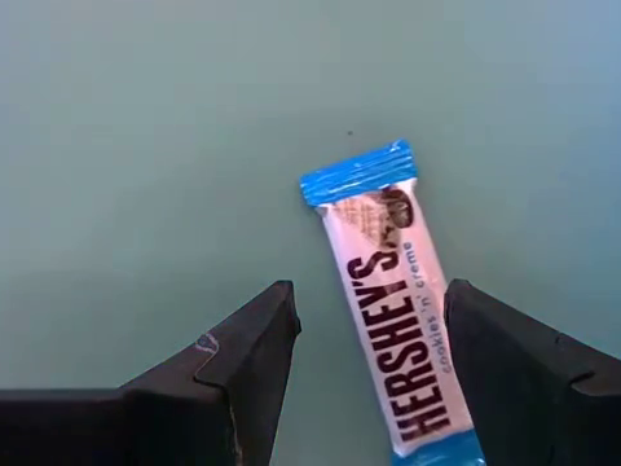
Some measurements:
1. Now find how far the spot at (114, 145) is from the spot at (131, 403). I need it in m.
0.127 metres
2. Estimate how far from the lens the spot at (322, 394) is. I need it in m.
0.142 metres
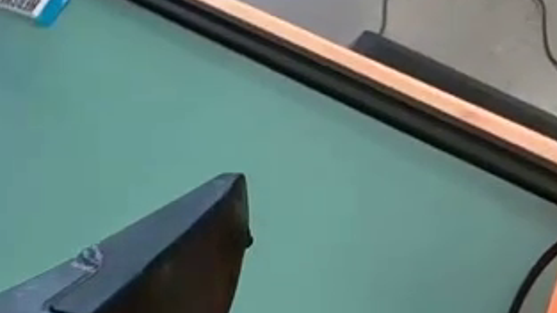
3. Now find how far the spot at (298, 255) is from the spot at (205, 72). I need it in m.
0.162 metres
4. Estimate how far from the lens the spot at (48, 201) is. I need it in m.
0.440 metres
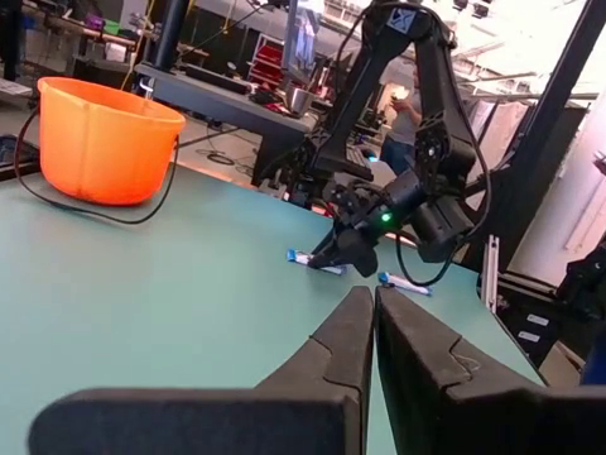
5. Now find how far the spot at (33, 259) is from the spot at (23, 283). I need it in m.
0.046 metres
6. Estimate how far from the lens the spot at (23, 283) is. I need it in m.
0.388 metres
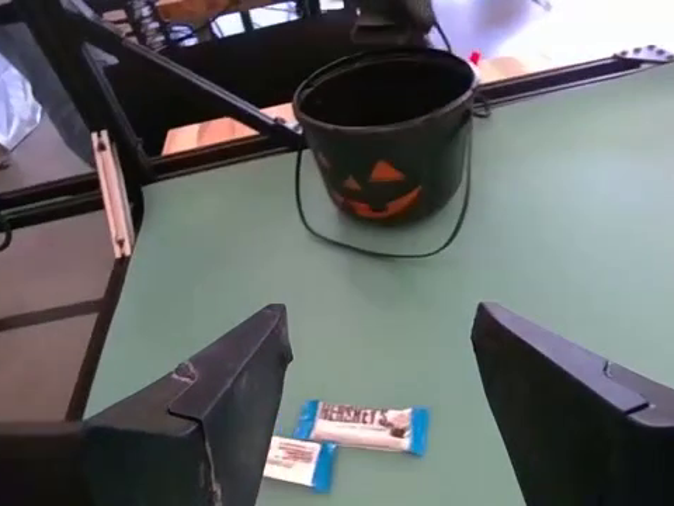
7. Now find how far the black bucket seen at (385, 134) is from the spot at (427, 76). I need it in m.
0.153 metres
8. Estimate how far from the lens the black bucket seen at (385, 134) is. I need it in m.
0.381 metres
